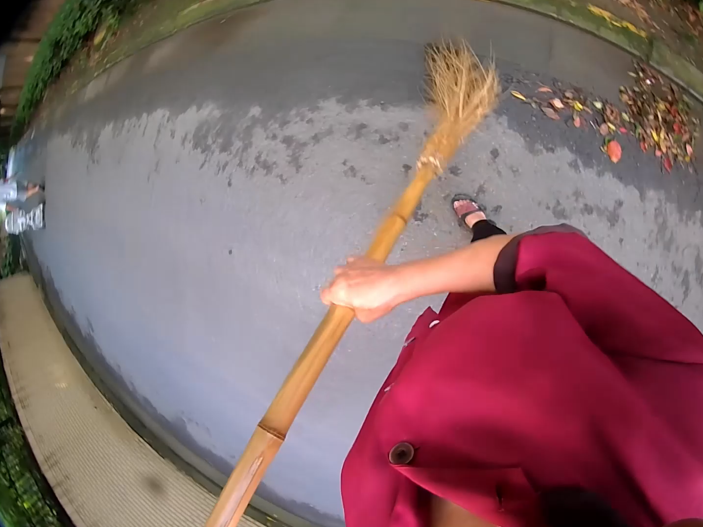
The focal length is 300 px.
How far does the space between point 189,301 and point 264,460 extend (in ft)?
5.775

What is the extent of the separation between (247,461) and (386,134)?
1.172 metres

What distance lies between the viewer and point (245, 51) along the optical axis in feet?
4.395

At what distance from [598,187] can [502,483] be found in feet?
4.007

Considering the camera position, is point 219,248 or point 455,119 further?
point 219,248

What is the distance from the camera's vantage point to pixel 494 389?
0.159m

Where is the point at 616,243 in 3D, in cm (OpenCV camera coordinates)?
(104.7, -10.4, 86.4)

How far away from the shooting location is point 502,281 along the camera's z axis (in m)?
0.270

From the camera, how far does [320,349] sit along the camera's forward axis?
0.334 meters

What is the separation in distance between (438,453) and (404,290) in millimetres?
185

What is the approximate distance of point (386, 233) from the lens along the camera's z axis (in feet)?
1.471

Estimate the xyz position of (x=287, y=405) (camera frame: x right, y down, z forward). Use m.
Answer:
(-0.073, 0.149, 0.293)

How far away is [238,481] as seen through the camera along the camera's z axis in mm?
235

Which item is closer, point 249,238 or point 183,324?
point 249,238

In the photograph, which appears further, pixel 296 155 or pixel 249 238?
pixel 249 238

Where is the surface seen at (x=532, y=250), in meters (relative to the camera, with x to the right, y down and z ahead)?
(0.157, -0.014, 0.230)

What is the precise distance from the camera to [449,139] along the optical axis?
615mm

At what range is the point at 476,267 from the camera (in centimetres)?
29.1

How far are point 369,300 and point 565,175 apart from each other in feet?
3.426

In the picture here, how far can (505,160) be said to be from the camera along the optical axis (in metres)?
1.002

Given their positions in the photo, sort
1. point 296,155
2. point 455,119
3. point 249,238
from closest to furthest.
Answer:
point 455,119, point 296,155, point 249,238

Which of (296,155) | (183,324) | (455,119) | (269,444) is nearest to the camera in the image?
(269,444)

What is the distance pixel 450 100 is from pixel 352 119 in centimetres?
51.9
